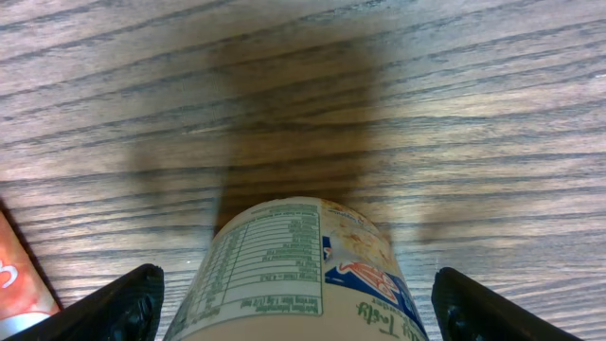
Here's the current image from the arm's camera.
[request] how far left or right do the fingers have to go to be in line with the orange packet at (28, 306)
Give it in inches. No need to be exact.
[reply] 4 in to the left to line up with the orange packet at (28, 306).
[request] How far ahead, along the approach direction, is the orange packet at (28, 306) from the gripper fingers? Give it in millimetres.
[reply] About 7 mm.
